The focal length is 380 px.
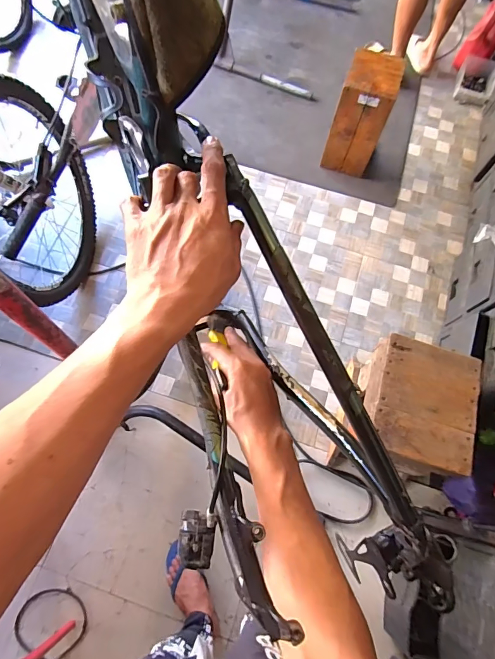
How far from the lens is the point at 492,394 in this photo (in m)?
1.076

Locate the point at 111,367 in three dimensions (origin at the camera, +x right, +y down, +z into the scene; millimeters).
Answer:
(-90, 25, 254)

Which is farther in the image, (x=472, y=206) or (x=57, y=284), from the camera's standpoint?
(x=472, y=206)

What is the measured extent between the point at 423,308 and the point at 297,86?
3.800 ft

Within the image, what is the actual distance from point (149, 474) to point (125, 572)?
0.273m

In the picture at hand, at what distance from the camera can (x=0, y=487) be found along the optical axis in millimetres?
206

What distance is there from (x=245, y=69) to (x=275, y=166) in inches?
22.02

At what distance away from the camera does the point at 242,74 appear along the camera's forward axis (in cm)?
187.2

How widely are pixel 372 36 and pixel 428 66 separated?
0.336 m

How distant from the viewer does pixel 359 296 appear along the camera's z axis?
1501mm

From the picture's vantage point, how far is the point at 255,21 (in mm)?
1939

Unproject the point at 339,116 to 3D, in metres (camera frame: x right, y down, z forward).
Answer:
(0.343, -0.793, 1.434)

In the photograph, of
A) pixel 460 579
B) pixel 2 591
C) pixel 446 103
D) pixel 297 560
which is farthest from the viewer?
pixel 446 103

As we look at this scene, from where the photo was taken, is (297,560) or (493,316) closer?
(297,560)

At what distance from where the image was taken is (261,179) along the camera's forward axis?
1.699 meters

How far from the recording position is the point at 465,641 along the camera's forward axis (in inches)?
34.84

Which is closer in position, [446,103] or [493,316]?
[493,316]

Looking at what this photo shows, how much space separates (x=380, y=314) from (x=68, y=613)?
4.564 ft

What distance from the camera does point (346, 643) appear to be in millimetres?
334

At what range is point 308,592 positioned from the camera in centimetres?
36.2

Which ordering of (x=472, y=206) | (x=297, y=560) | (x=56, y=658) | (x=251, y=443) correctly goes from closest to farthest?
(x=297, y=560)
(x=251, y=443)
(x=56, y=658)
(x=472, y=206)

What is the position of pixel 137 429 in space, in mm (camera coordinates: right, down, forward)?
(-369, 335, 1295)

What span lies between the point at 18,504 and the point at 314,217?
1.553m
